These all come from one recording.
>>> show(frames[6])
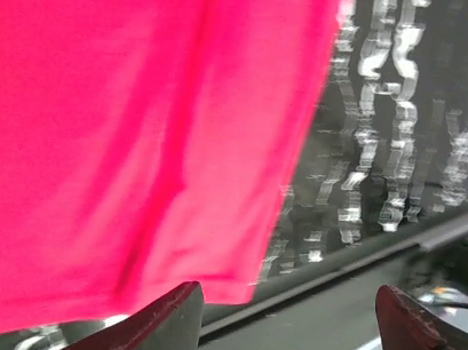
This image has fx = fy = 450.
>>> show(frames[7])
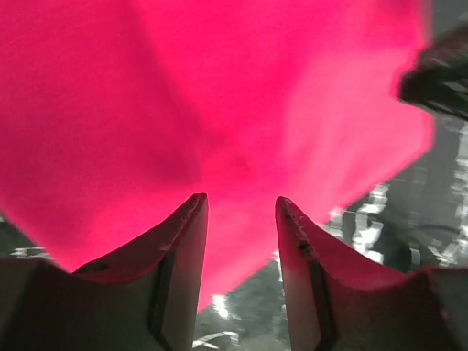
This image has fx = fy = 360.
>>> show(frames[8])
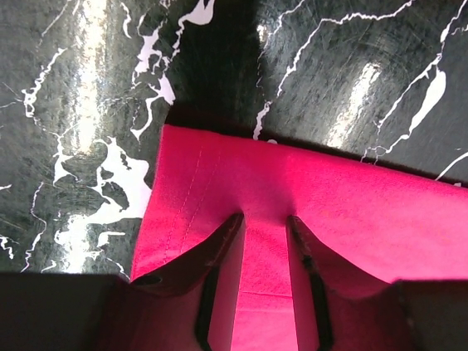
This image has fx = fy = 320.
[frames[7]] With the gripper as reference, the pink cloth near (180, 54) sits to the left.
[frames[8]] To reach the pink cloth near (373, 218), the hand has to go right.
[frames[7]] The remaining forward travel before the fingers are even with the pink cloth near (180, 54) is 3.5 cm.
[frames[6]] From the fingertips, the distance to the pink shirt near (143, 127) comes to 17.5 cm.
